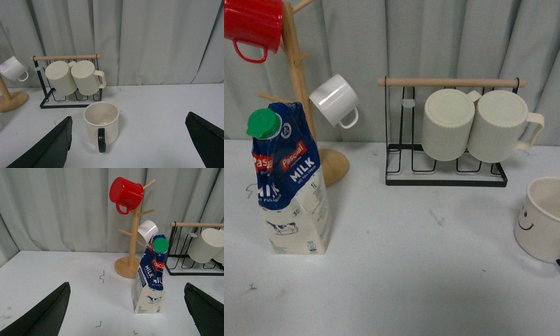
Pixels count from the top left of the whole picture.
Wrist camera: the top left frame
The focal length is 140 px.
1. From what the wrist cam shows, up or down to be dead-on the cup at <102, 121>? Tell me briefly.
Down, as the camera sees it.
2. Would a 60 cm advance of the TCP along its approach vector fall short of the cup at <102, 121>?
no
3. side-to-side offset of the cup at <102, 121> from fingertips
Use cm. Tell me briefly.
Best guess: 3.9 cm to the left.
